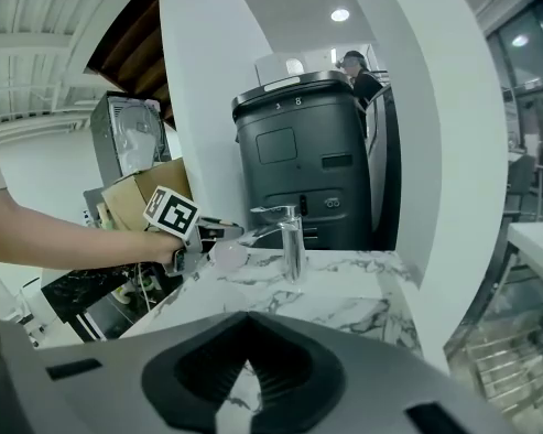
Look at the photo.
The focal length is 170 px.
Range to the bottle at pixel (x=225, y=252)? No need to be exact.
Roughly 14 inches.

Range to pixel (x=373, y=193)? No need to be exact.
Roughly 35 inches.

Range to pixel (x=147, y=104)? No need to be exact.
Roughly 44 inches.

